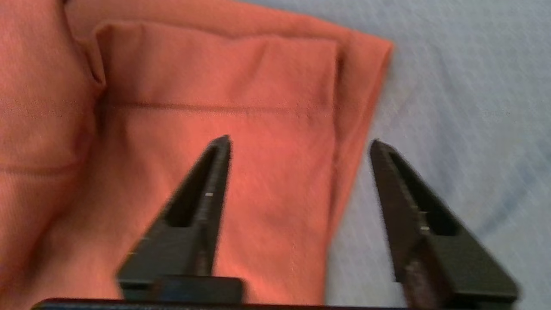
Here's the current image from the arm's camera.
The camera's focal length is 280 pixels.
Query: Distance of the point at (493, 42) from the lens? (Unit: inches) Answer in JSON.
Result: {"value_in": 5.9}
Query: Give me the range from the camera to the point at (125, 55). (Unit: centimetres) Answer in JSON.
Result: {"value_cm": 17.7}
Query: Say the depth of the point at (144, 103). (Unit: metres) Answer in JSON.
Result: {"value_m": 0.184}
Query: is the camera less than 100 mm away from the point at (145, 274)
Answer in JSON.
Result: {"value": true}
